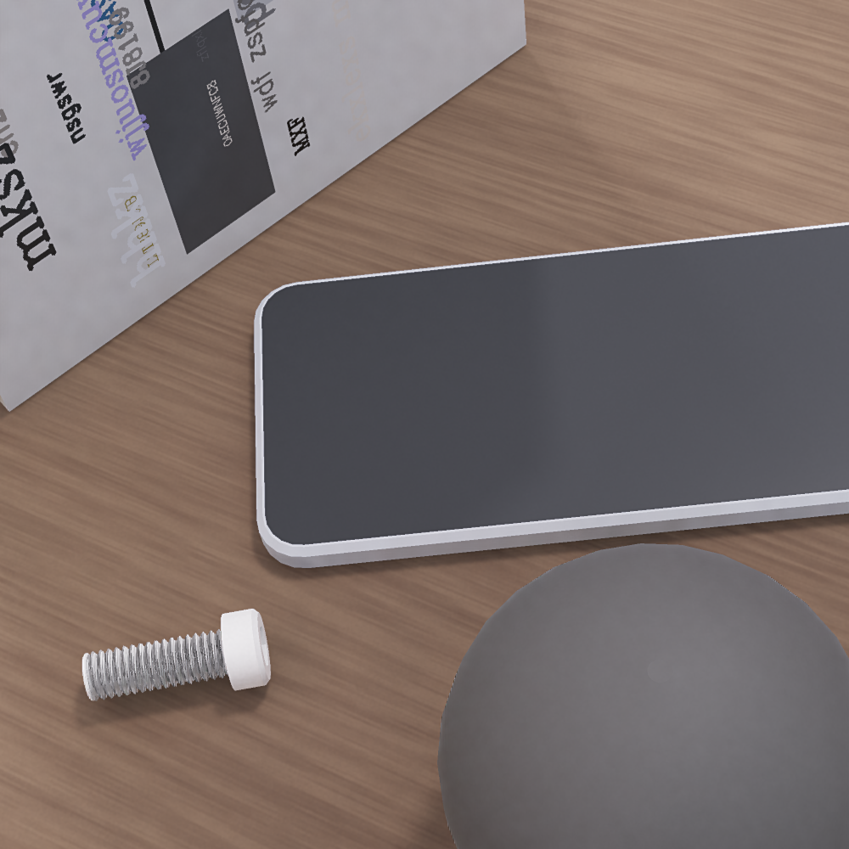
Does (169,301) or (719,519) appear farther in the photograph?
(169,301)

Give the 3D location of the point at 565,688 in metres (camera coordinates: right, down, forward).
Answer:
(0.022, 0.041, 0.266)

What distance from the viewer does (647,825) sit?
0.845 ft

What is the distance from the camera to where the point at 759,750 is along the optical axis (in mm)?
259

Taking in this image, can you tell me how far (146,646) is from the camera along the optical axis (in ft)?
1.128

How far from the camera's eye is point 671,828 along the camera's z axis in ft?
0.844

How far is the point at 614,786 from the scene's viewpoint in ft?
0.848

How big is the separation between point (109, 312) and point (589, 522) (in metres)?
0.121

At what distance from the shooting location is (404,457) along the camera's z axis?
14.37 inches

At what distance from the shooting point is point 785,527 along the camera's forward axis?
0.357m

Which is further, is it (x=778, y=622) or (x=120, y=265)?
(x=120, y=265)

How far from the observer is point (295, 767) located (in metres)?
0.339

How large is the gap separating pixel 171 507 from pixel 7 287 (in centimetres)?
5.8

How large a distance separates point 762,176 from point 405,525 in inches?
4.97

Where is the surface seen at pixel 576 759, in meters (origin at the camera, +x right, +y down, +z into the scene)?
(0.023, 0.051, 0.261)

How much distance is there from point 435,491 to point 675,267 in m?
0.077

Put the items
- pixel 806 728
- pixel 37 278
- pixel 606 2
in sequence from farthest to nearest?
pixel 606 2
pixel 37 278
pixel 806 728
